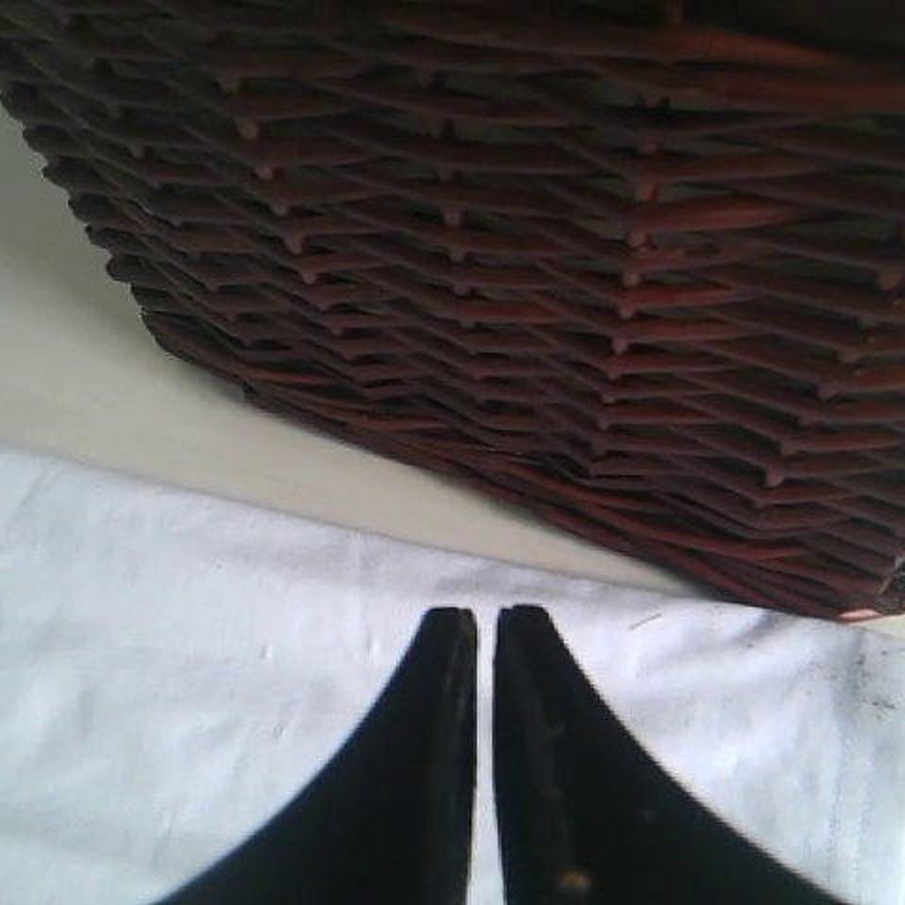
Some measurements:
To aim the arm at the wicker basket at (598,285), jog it 2 cm right and 3 cm up.
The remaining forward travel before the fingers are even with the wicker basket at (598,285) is 9 cm.
